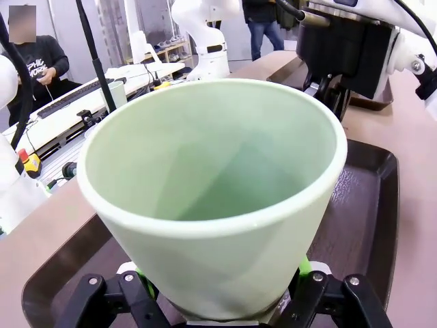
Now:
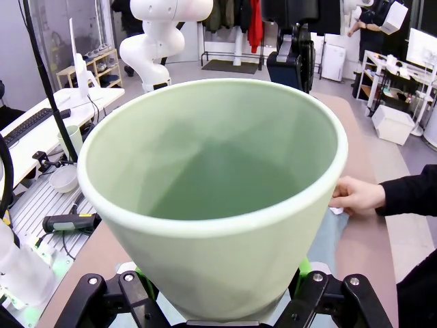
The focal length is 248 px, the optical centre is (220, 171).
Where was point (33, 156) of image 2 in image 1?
[78, 114]
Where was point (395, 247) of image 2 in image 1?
out of view
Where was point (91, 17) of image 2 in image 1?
[163, 9]
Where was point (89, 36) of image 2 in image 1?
[163, 30]
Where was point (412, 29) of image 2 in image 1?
out of view
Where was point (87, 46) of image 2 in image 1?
[161, 39]
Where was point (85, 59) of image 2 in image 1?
[157, 48]
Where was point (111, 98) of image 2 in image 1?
[170, 70]
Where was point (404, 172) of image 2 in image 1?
out of view
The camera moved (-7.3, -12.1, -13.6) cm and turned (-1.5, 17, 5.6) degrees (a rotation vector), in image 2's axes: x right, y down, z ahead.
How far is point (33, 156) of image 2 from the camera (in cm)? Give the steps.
Same point in image 1: (78, 114)
Lens distortion: too large to triangulate
Depth ≈ 78.0 cm
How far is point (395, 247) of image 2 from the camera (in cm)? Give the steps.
Same point in image 1: out of view, so can't triangulate
Depth ≈ 134.3 cm
